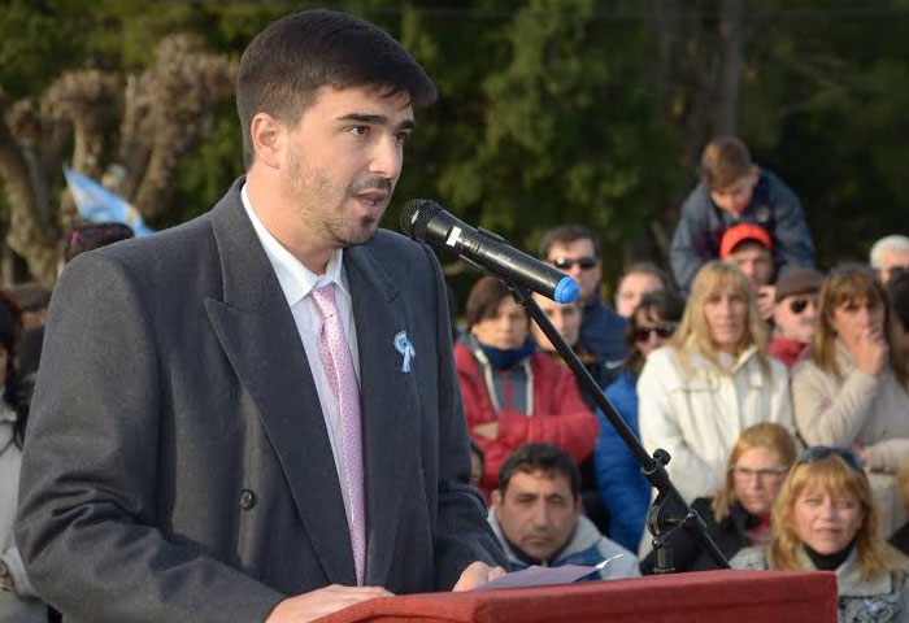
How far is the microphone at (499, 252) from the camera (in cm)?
560.8
